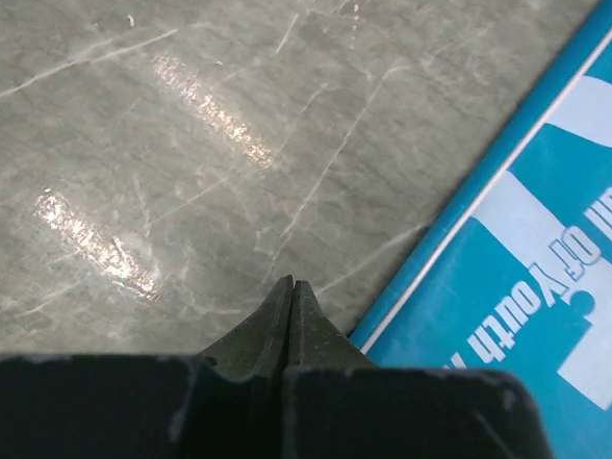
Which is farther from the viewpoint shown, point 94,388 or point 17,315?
point 17,315

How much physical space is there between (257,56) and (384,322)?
130 mm

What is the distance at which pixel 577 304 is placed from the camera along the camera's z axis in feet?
0.606

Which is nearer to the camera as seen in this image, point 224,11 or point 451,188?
point 224,11

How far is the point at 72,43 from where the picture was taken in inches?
6.38

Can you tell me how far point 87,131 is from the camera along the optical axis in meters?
0.165

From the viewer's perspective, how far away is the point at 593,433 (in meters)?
0.179

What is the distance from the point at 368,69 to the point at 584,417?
18.8 cm

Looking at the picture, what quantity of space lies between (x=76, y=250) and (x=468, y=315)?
171 mm

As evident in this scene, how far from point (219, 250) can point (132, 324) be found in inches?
1.88

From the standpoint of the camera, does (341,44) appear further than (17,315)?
Yes

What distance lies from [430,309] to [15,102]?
0.191 meters

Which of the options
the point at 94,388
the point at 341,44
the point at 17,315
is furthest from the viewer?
the point at 341,44

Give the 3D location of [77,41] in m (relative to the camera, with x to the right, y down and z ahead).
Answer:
(-0.090, -0.074, 0.162)

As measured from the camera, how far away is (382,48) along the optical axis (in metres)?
0.188

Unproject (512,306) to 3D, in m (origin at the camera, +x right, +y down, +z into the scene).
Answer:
(0.094, 0.035, 0.183)

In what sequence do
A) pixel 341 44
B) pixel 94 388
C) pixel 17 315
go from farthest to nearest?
pixel 341 44, pixel 17 315, pixel 94 388

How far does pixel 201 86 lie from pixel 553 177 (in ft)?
0.550

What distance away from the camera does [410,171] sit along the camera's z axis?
19.5 cm

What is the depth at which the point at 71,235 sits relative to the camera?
6.52 inches

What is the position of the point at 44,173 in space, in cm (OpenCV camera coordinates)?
(-10.4, -2.2, 16.2)

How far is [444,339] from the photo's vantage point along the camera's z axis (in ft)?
0.594

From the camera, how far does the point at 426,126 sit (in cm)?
19.5
